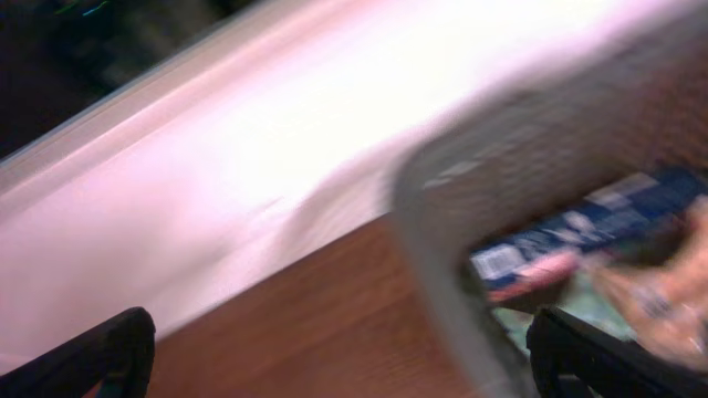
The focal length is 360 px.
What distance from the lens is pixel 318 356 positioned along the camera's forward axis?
22.24 inches

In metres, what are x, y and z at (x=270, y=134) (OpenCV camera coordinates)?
(-0.103, -0.080, 0.434)

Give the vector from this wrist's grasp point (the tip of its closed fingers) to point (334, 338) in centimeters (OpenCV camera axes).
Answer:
(-3.2, 18.7, 47.5)

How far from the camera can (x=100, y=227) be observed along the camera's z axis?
1.475 ft

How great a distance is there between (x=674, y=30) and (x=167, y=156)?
0.543m

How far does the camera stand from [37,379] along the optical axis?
0.195ft

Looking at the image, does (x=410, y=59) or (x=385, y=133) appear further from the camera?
(x=385, y=133)

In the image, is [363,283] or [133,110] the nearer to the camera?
[133,110]

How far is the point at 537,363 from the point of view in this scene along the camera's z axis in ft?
0.280

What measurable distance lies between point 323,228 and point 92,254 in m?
0.331

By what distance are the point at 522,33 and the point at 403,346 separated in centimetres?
45.6

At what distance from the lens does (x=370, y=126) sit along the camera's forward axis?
47.9 cm

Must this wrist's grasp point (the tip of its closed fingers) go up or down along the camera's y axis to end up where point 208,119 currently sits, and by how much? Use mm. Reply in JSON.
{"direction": "up", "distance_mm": 122}

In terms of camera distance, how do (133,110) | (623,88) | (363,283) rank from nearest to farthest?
(133,110) < (623,88) < (363,283)

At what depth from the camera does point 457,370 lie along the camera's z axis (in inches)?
19.29

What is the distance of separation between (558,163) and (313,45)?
334 mm

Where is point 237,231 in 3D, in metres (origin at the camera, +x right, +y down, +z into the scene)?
(-0.179, 0.048, 0.545)

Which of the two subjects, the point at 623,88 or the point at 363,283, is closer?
the point at 623,88

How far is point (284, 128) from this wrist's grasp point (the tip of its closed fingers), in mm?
371

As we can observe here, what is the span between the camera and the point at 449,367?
496mm

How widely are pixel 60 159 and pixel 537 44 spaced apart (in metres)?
0.580

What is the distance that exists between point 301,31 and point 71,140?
26.9 centimetres

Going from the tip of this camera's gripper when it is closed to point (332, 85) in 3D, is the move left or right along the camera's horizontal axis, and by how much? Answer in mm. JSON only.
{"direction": "left", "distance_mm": 25}

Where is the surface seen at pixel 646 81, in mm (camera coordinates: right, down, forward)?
(334, -136, 407)

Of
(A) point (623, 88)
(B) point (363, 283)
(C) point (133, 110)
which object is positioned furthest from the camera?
(B) point (363, 283)

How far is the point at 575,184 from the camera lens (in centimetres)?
46.7

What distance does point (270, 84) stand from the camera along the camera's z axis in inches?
15.26
